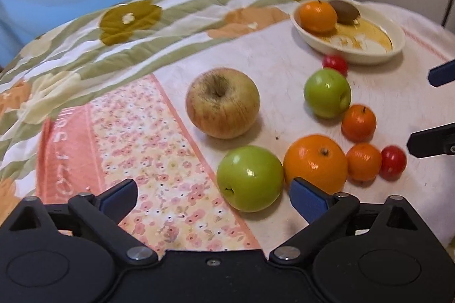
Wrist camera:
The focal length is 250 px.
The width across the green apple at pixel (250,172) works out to 2.1 inches.
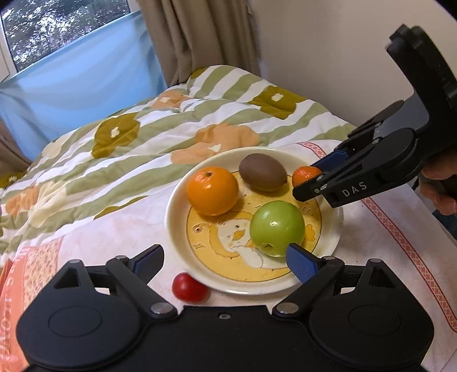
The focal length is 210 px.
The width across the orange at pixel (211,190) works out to 2.4 inches.
